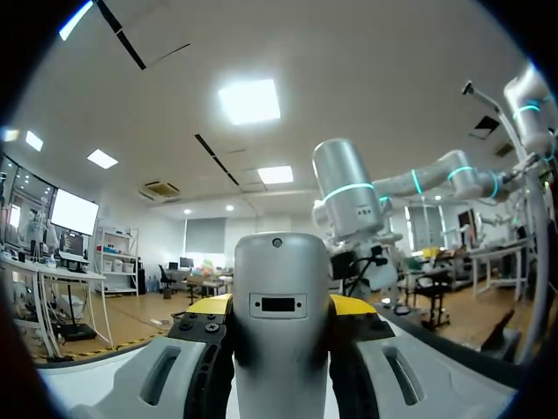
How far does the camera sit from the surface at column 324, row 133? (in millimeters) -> 2426 millimeters
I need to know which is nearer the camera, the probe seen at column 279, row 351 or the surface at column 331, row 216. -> the probe seen at column 279, row 351
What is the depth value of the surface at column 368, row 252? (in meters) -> 0.256 meters
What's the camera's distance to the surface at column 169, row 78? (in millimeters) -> 1332 millimeters
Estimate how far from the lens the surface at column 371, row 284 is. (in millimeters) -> 240 millimeters
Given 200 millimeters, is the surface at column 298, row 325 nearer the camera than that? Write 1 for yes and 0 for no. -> 1
